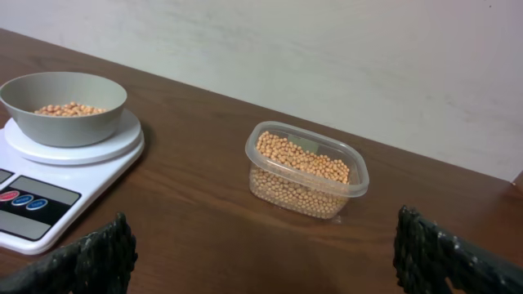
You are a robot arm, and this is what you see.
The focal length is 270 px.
the bowl located at (37, 90) left/right of gripper ... left
the bowl located at (37, 90) up/down from approach axis (gripper frame) (centimetres; positive means down) ... -0.1
the bowl located at (37, 90) forward offset from fingertips along the approach axis (centimetres) ... 24.0
the white digital scale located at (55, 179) sideways correction (centimetres; use signs: + is right) ... -21.0
